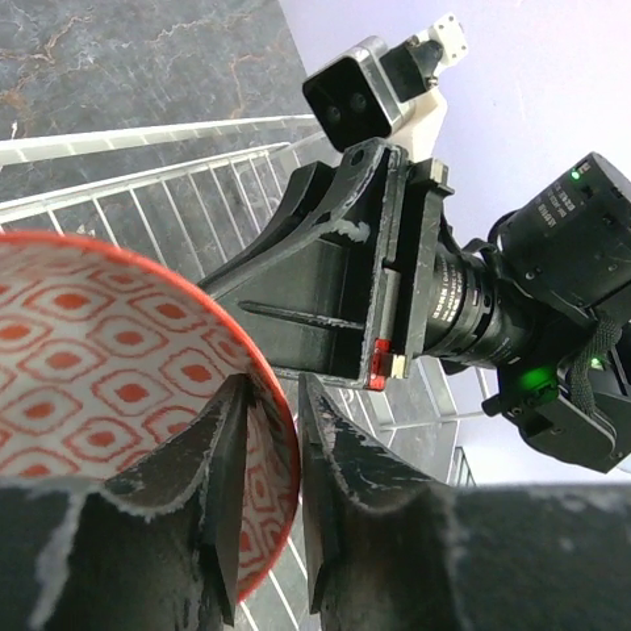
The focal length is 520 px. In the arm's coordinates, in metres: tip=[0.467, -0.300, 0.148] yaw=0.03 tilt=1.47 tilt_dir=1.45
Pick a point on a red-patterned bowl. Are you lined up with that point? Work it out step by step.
Red-patterned bowl: at (26, 354)
Going straight down, the gripper lands at: (193, 402)
Error right in the picture: about -0.042 m
Error up in the picture: about 0.010 m
Picture right, in the arm's axes = (cos(yaw), sin(yaw)) = (cos(0.03), sin(0.03)) = (1.000, 0.030)
Picture up, in the arm's axes = (-sin(yaw), cos(yaw)) = (-0.030, 1.000)
Move = error right * picture right + error up * picture up = -0.042 * (1.000, 0.030) + 0.010 * (-0.030, 1.000) = (-0.042, 0.009) m
Target = tip + move = (0.467, -0.300) + (-0.042, 0.009) = (0.425, -0.291) m
Length of the move = sqrt((-0.042)^2 + 0.009^2) = 0.043 m
Lined up (within 0.02 m)? 0.043 >= 0.02, so no
